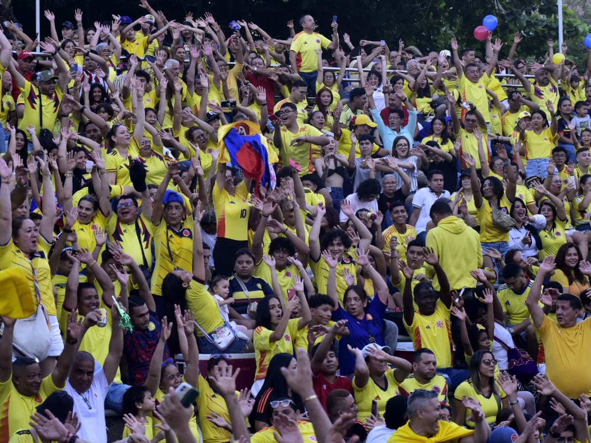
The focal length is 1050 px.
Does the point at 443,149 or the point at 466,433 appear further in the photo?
the point at 443,149

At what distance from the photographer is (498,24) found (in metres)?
22.0

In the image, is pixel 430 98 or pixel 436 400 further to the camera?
pixel 430 98

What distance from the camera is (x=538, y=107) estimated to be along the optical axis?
1574cm

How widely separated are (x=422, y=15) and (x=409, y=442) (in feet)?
54.6

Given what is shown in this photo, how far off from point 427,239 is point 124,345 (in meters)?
3.44

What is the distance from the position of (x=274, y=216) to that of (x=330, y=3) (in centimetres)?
1178

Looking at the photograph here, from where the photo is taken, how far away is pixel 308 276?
10.4 m

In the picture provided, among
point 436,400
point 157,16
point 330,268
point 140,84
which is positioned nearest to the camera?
point 436,400

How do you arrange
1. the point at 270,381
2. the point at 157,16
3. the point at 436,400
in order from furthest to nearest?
the point at 157,16
the point at 270,381
the point at 436,400

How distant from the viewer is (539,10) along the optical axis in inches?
861

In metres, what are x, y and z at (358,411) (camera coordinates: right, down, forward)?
(0.53, 1.60, 8.79)

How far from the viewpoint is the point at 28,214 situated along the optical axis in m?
9.25

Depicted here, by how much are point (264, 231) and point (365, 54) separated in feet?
22.5

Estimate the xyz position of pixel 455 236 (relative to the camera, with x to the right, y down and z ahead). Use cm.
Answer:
(161, 15, 1046)

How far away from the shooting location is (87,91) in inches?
493

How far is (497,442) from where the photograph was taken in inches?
318

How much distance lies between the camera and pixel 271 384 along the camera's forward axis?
328 inches

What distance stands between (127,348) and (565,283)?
16.3 ft

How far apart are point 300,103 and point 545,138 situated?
11.6 feet

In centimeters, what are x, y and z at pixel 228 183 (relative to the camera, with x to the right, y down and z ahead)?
(-70, -40, 1102)

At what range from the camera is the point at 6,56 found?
12.3m

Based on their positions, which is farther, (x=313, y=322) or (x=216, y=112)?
(x=216, y=112)
